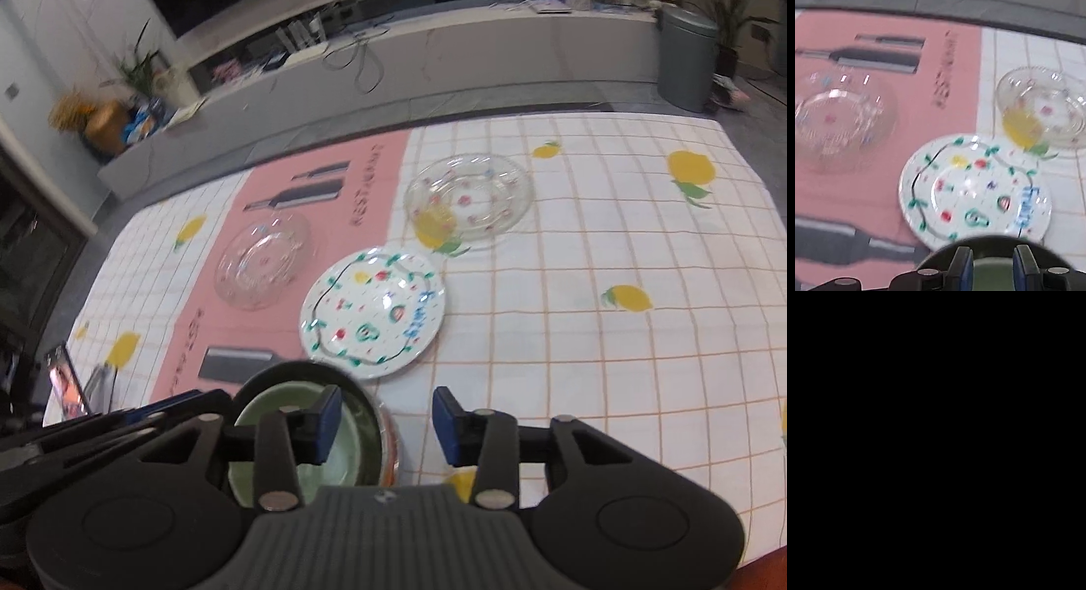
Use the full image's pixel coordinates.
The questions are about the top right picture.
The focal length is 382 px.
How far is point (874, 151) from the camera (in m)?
0.384
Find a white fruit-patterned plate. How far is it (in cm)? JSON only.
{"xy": [974, 195], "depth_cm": 37.3}
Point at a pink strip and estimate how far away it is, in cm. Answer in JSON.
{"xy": [843, 194], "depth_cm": 34.4}
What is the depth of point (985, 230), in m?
0.350
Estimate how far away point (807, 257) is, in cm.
29.6
